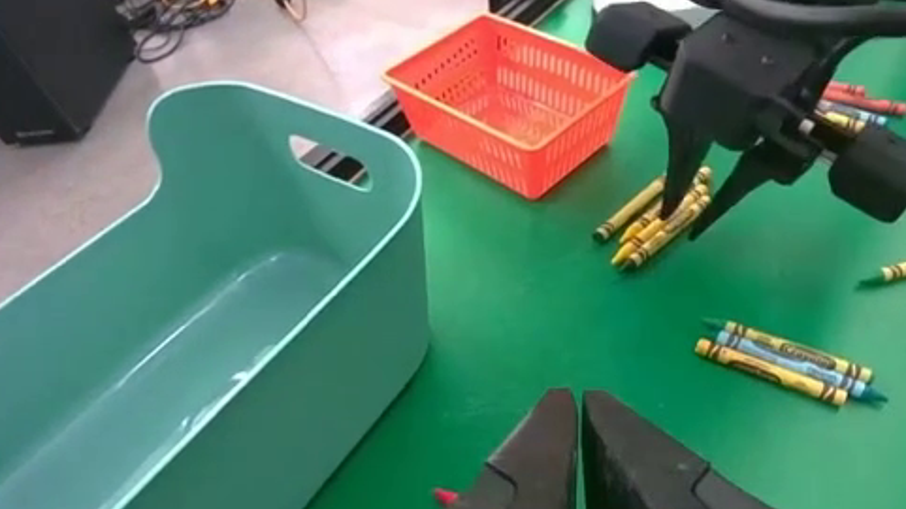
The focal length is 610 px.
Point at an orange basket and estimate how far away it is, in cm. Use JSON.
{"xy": [511, 98], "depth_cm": 49.8}
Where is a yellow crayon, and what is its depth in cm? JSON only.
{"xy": [709, 349], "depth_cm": 33.5}
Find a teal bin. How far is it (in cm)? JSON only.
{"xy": [147, 408], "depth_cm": 34.1}
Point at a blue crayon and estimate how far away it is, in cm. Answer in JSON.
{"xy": [863, 391], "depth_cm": 31.3}
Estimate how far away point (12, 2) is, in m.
1.80
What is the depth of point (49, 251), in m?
1.72
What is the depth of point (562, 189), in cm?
43.2
